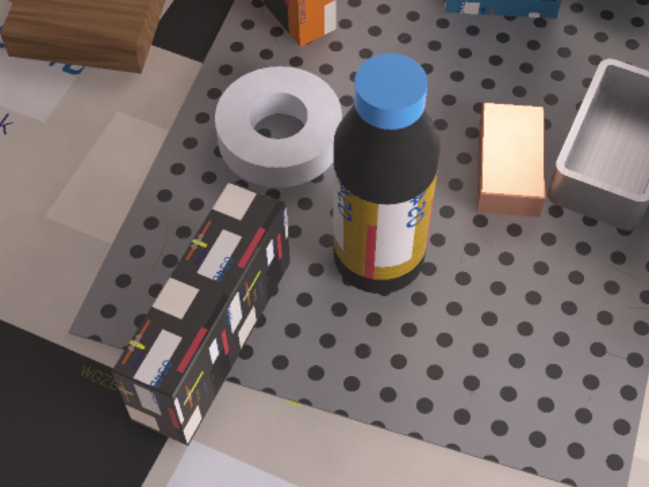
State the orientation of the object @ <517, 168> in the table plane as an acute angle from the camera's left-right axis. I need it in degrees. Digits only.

84

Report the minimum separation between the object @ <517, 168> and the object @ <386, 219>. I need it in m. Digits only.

0.034

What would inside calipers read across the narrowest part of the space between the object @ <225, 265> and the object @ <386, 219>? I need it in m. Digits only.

0.023

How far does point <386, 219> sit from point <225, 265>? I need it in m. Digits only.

0.076

